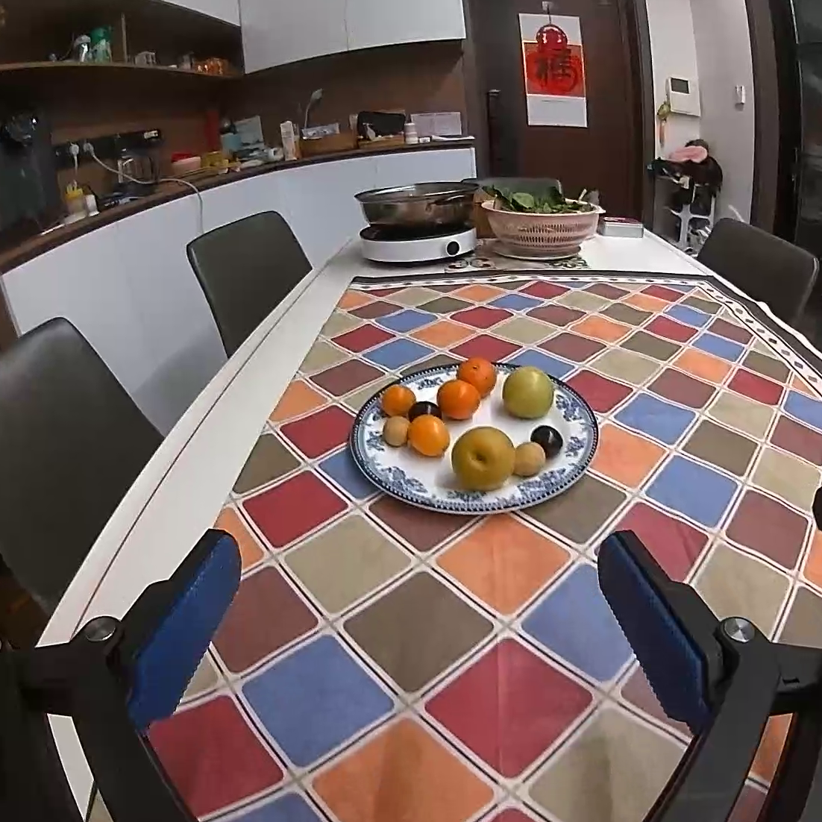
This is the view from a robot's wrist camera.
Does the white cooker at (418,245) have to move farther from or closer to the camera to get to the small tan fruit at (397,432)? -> Closer
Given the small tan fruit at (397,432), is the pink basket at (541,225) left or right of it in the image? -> Right
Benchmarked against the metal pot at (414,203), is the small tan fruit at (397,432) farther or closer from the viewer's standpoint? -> Closer
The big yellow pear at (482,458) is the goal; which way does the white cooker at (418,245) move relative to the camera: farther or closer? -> Closer
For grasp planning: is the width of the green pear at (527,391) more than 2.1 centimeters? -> Yes
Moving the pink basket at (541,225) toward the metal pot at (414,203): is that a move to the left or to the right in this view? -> Left
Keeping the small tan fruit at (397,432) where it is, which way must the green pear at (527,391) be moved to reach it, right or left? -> Left
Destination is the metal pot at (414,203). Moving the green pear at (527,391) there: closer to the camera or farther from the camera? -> Farther
